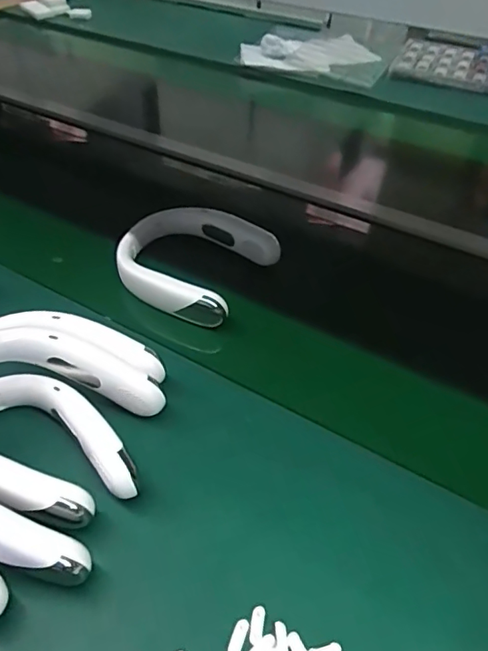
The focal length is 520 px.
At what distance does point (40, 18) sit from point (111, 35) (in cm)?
22.5

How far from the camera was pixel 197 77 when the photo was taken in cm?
140.5

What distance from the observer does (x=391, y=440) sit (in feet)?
2.055

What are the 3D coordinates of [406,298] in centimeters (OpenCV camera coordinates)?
(46.3, -7.9, 149.6)

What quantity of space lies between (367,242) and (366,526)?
42.87 inches

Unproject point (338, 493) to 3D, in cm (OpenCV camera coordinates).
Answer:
(9.4, 16.7, 52.8)

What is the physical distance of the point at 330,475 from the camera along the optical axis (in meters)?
0.541

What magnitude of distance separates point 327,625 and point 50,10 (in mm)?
1689

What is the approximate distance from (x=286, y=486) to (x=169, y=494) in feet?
0.385

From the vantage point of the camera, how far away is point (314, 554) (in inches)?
19.02

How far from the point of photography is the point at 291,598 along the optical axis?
1.483 ft

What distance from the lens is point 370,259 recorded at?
149.2cm

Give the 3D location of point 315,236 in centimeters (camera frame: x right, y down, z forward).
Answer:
(21.4, -26.8, 155.1)

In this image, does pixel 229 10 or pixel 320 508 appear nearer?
pixel 320 508

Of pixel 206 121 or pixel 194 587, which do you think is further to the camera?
pixel 206 121

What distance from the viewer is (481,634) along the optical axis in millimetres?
443

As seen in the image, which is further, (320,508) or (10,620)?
(320,508)

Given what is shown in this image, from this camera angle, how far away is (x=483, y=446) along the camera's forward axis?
0.596m

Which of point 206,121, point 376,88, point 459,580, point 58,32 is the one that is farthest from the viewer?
point 206,121

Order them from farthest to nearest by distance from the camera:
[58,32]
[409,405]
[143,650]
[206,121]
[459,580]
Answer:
[206,121] > [58,32] > [409,405] > [459,580] > [143,650]

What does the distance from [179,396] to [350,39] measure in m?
1.320

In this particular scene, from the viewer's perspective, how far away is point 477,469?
0.596 metres

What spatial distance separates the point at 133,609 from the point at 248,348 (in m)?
0.340
